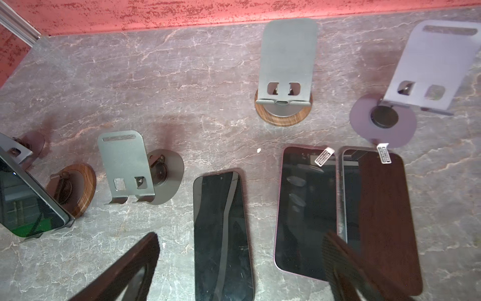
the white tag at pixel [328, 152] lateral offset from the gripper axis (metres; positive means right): +0.127
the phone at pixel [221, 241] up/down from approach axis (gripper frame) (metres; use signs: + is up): -0.111
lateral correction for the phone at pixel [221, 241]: left
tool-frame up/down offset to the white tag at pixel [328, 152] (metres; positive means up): -0.024
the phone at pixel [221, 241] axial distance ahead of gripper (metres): 0.080
